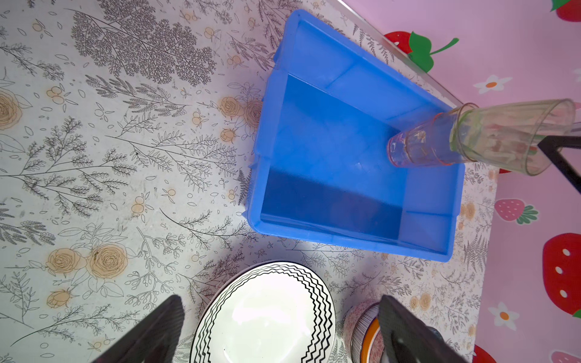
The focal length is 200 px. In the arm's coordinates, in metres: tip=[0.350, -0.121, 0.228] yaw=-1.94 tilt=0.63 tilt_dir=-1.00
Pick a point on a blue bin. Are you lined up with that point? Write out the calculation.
Blue bin: pixel (329, 193)
Where the gripper would land if lowered vertically: (220, 232)
Error right in the image ~ 0.185 m
Error up in the image ~ 0.053 m
Image right, in the arm's axes = (cos(yaw), sin(yaw)) = (cos(-1.94), sin(-1.94)) = (-0.361, -0.933)
Image up, in the arm's axes = (-sin(yaw), cos(yaw)) = (0.933, -0.361)
Move = error right * image right + error up * image up = 0.185 * (-0.361, -0.933) + 0.053 * (0.933, -0.361) = (-0.017, -0.192) m
New position = tip + move = (0.350, -0.121) + (-0.017, -0.192) = (0.333, -0.313) m
Distance to move = sqrt((-0.017)**2 + (-0.192)**2) = 0.193 m
Lined up (within 0.02 m)? 0.193 >= 0.02, so no
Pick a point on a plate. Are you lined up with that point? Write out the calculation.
Plate: pixel (267, 319)
Where the gripper would land if lowered vertically: (220, 232)
Error right in the image ~ 0.068 m
Error up in the image ~ -0.126 m
Image right, in the arm's axes = (cos(yaw), sin(yaw)) = (cos(-1.94), sin(-1.94)) = (-0.361, -0.933)
Image up, in the arm's axes = (-sin(yaw), cos(yaw)) = (0.933, -0.361)
Move = error right * image right + error up * image up = 0.068 * (-0.361, -0.933) + (-0.126) * (0.933, -0.361) = (-0.142, -0.018) m
New position = tip + move = (0.350, -0.121) + (-0.142, -0.018) = (0.208, -0.139) m
Distance to move = sqrt((-0.142)**2 + (-0.018)**2) = 0.143 m
Lined up (within 0.02 m)? 0.143 >= 0.02, so no
